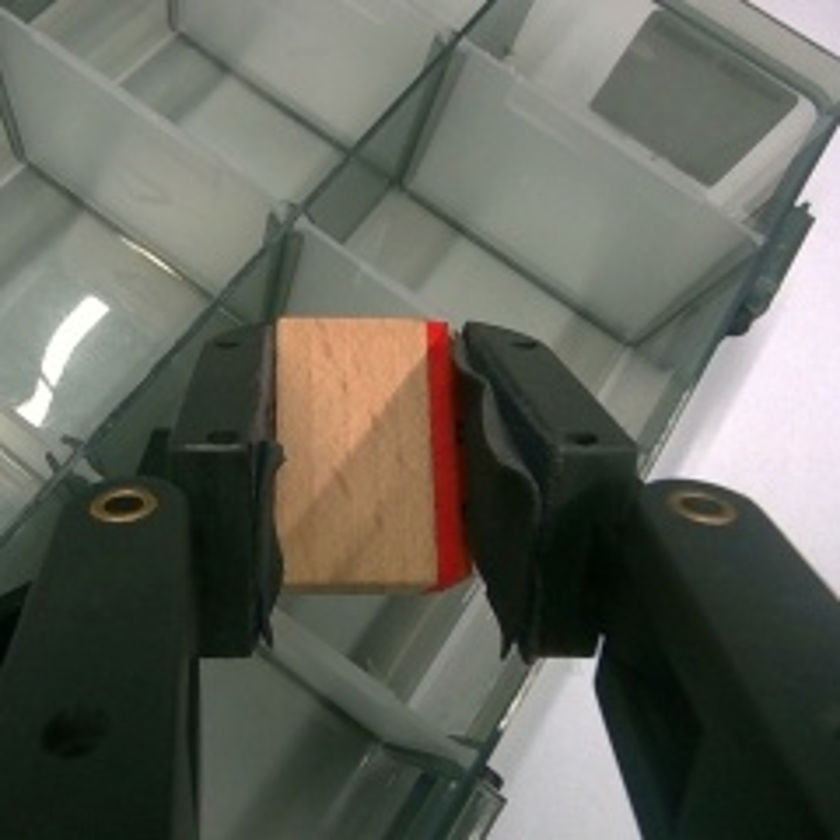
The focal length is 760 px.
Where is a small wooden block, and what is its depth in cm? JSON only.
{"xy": [369, 474], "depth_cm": 9.5}
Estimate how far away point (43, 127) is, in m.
0.140
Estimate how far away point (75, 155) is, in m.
0.141
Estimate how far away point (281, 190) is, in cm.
16.5
